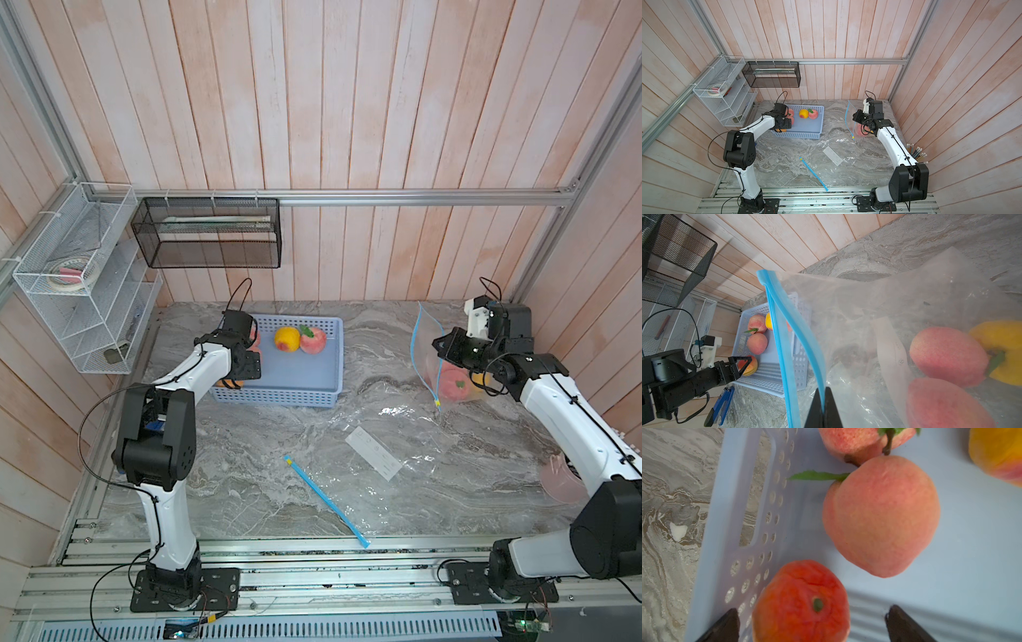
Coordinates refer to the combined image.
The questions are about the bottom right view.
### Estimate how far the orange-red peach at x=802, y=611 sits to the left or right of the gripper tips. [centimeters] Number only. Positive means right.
-0.7

